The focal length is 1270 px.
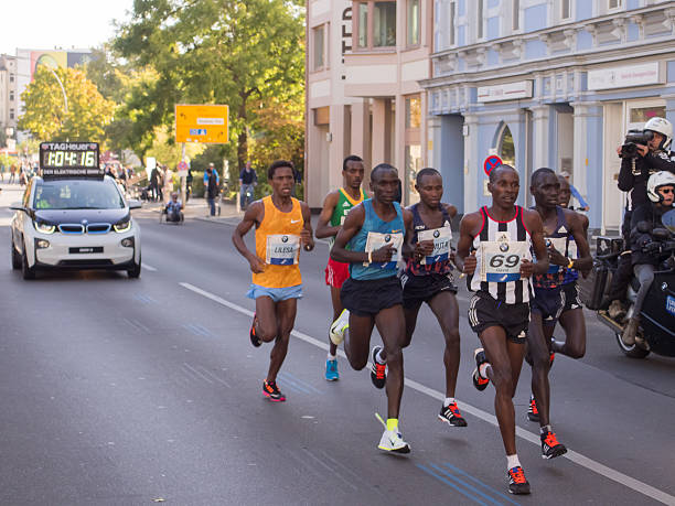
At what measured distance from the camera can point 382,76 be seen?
128ft

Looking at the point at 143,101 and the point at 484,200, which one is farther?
the point at 143,101

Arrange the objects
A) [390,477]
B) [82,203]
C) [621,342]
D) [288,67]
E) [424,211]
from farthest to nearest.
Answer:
[288,67], [82,203], [621,342], [424,211], [390,477]

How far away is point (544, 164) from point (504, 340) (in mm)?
22309

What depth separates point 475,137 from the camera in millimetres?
33312

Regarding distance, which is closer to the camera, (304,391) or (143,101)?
(304,391)

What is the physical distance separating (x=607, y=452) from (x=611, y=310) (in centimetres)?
406

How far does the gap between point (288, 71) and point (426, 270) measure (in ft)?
161

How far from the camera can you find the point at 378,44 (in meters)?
39.4

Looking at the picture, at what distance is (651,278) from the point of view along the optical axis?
430 inches

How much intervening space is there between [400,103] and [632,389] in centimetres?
2915

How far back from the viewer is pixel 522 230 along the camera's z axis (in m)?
7.23

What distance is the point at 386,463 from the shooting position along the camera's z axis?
285 inches

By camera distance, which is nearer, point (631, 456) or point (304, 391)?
point (631, 456)

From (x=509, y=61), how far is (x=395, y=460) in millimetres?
24706

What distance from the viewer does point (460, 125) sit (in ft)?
117

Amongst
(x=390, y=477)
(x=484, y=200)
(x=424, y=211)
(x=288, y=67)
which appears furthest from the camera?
(x=288, y=67)

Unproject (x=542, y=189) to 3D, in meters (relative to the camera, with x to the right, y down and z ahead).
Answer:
(1.31, -0.41, 8.12)

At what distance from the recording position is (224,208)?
5325 centimetres

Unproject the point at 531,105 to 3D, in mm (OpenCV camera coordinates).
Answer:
(4543, -3468, 29734)

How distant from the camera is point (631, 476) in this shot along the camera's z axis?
22.9 feet

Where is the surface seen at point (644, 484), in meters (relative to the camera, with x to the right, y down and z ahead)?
(1.65, 1.24, 6.80)

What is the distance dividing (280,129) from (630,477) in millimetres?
47640
